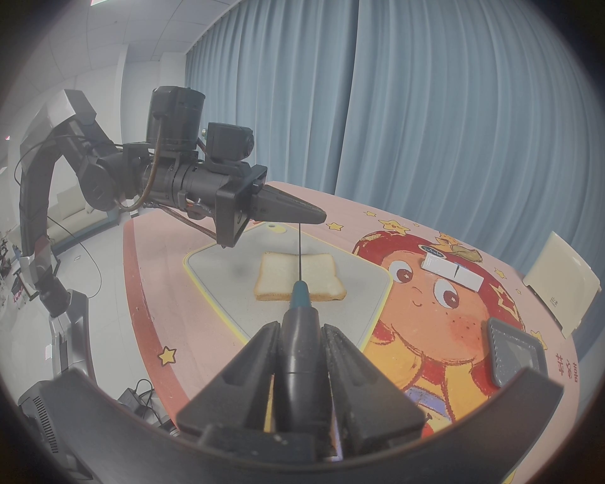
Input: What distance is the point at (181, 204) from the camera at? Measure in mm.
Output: 128 mm.
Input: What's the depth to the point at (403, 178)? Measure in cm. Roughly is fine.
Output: 78 cm.
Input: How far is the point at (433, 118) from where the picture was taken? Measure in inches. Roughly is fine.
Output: 21 in.
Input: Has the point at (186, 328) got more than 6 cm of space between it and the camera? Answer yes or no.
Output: Yes.
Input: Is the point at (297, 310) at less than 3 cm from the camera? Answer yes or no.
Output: No.
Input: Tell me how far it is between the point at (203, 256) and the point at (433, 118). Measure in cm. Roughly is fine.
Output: 106 cm.
